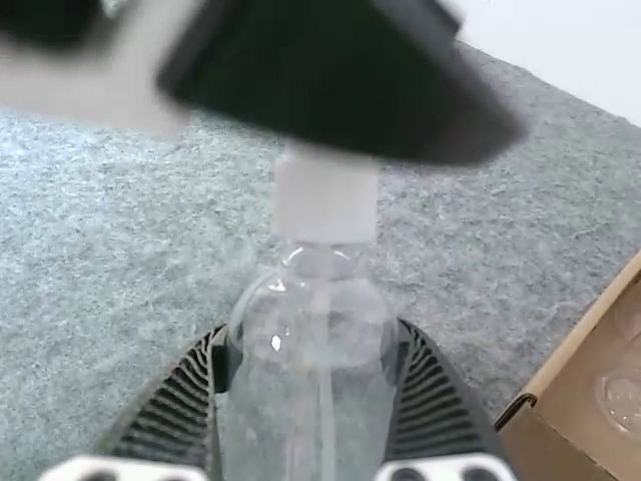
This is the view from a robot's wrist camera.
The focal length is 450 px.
Question: Is the surface at x=212, y=281 or the surface at x=341, y=322 the nearer one?
Answer: the surface at x=341, y=322

Question: Along the viewing direction, how far away is the surface at x=456, y=325? No need to be exact.
Answer: 282 millimetres

Question: From the camera's point of view, is the surface at x=606, y=86 more than 200 millimetres away?
Answer: yes

Question: For my depth test, please say which of the surface at x=415, y=335 and the surface at x=19, y=160 is the farther object.
Answer: the surface at x=19, y=160

